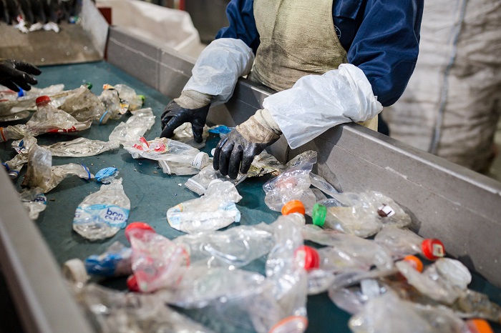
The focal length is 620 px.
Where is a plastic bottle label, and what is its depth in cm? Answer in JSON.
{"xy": [101, 215], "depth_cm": 148.3}
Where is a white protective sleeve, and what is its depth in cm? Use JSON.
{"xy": [323, 103], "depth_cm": 161.3}
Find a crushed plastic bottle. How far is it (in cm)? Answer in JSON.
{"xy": [228, 246], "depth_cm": 143.2}
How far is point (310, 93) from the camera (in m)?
1.625
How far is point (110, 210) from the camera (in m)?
1.499
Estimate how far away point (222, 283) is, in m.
1.290
